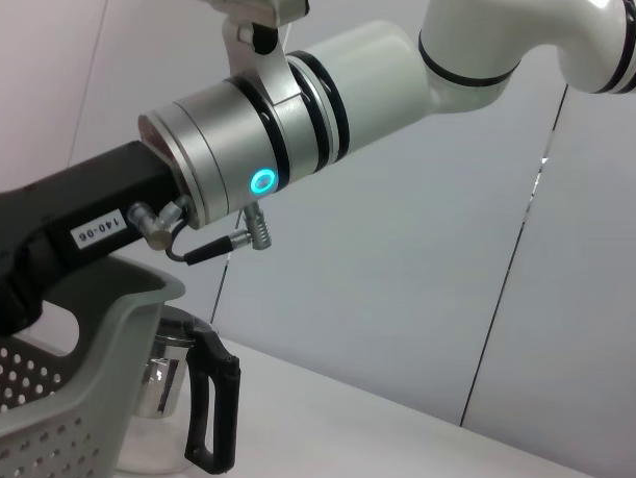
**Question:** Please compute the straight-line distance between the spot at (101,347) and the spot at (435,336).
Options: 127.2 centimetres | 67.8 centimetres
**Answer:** 67.8 centimetres

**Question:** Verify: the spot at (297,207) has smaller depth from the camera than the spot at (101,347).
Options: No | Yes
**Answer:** No

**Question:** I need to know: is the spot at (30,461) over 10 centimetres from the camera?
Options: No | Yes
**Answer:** Yes

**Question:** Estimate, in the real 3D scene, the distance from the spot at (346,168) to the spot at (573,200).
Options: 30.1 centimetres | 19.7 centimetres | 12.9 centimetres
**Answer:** 30.1 centimetres

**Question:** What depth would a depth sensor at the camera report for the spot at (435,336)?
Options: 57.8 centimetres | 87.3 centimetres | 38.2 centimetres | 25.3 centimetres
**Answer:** 87.3 centimetres

